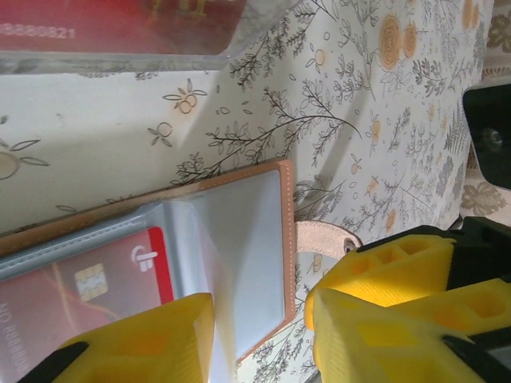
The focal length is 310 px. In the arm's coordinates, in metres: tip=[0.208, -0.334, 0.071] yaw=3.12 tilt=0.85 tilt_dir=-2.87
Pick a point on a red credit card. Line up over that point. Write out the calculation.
Red credit card: at (89, 283)
Going straight down, the gripper lands at: (179, 261)
Offset right in the image ≈ -0.034 m
Offset up in the image ≈ 0.005 m, after correcting for the viewing angle (in raw pixels, the point is below the landing spot)
Image right, in the arm's axes = (cos(yaw), sin(yaw)) = (cos(3.12), sin(3.12)) = (-1.000, 0.022)
Image up, in the arm's axes = (-sin(yaw), cos(yaw)) = (-0.022, -1.000)
Move = offset right · image right + offset up · image up = -0.034 · (-1.000, 0.022) + 0.005 · (-0.022, -1.000) = (0.034, -0.006) m
Goal = tip + move = (0.208, -0.334) + (0.034, -0.006) = (0.242, -0.340) m
Distance to move = √(0.034² + (-0.006)²) = 0.035 m
Already lined up (within 0.02 m)? 0.035 ≥ 0.02, so no
